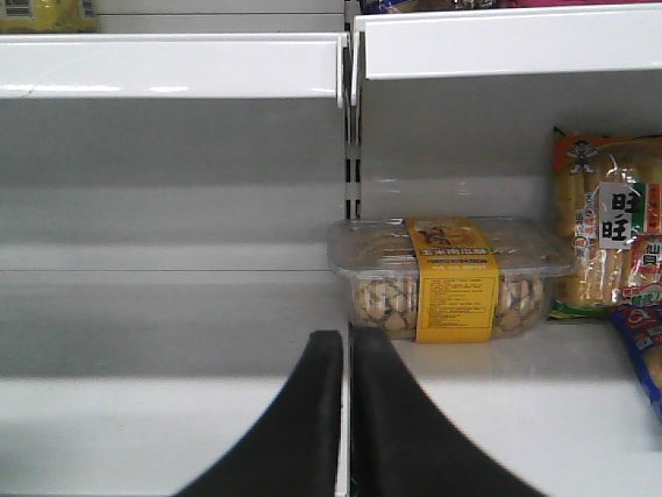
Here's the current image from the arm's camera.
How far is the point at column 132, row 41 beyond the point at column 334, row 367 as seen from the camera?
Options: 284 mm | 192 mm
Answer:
192 mm
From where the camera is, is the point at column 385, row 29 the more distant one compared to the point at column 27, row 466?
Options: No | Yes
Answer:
No
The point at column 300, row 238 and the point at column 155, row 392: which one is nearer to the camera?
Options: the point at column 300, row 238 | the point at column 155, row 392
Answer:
the point at column 155, row 392
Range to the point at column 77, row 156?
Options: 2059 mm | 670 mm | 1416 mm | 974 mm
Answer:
670 mm
